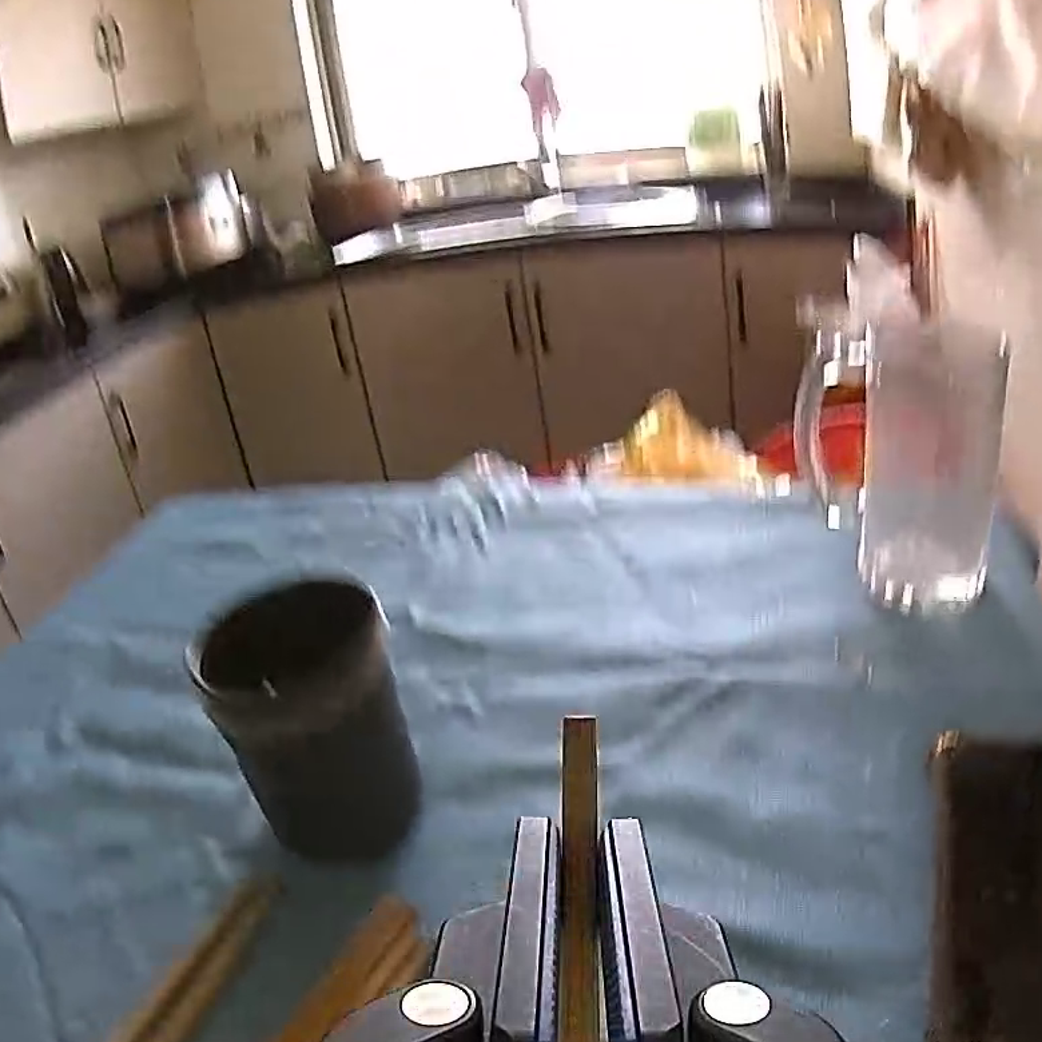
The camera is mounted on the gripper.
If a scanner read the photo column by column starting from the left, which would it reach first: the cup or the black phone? The cup.
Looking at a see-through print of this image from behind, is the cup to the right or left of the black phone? Right.
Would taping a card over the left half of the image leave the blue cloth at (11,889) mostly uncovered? No.
